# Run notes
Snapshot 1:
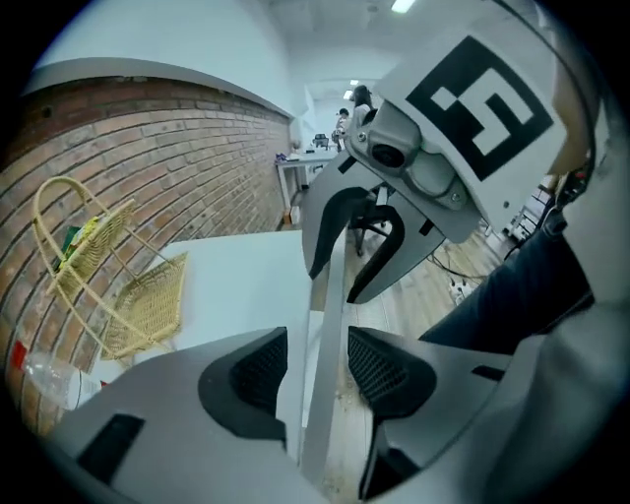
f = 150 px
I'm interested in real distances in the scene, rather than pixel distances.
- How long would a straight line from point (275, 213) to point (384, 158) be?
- ~175.9 cm.
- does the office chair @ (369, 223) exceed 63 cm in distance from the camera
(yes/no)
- Yes.
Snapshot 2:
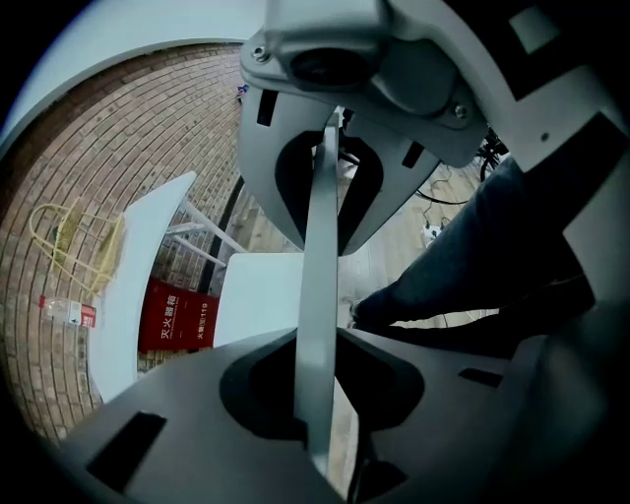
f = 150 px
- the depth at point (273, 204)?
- ~8.4 cm.
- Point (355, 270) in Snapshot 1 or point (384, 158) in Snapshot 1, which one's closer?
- Point (384, 158) in Snapshot 1.
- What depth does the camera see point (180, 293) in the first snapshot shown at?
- ~23.3 cm.
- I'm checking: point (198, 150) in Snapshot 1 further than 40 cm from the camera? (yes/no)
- Yes.
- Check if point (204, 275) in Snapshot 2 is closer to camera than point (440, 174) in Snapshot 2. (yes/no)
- Yes.
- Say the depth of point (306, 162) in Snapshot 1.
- ~162.3 cm.
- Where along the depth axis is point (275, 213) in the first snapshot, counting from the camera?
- ~171.0 cm.
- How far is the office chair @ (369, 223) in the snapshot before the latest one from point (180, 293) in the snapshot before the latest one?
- ~153.7 cm.
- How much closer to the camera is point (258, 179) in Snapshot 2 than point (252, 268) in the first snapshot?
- 24.8 cm.
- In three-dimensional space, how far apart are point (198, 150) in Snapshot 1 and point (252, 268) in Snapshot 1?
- ~76.5 cm.
